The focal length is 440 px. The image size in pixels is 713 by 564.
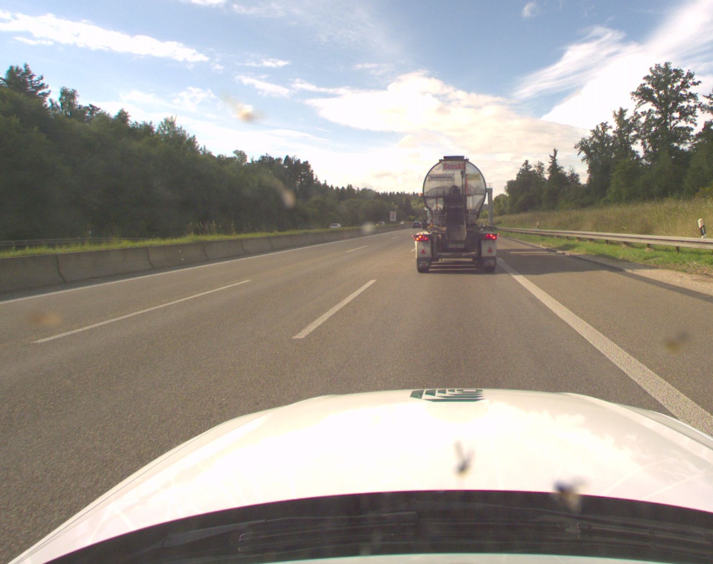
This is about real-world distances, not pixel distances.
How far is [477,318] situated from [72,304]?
8057 mm

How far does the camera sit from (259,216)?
3089 inches

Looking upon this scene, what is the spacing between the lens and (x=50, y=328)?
7.96 meters

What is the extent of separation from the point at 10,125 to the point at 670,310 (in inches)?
1812

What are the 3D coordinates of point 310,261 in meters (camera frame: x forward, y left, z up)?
(18.53, 1.69, 0.86)

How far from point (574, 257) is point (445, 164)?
790 centimetres

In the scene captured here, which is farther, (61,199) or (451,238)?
(61,199)

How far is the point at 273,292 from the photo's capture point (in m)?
10.7

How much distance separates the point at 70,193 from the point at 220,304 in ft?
138

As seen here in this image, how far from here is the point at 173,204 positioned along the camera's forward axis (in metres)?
58.9

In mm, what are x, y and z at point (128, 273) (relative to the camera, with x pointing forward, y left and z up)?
(15869, 6990, 400)

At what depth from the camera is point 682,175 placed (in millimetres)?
61557

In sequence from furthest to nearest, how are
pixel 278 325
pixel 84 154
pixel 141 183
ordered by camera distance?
pixel 141 183 > pixel 84 154 > pixel 278 325

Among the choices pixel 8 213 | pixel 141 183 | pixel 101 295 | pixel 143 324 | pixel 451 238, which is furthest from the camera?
pixel 141 183

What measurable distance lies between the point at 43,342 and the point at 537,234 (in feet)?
103

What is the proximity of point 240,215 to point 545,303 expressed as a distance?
223 feet

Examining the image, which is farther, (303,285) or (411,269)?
(411,269)

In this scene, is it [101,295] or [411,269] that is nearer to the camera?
[101,295]

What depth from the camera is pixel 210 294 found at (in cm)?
1065

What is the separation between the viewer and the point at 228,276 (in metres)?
14.2

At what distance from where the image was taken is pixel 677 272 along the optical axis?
35.7 feet

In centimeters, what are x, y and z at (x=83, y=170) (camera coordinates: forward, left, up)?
(4155, 2237, 961)

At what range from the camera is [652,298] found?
25.0 ft
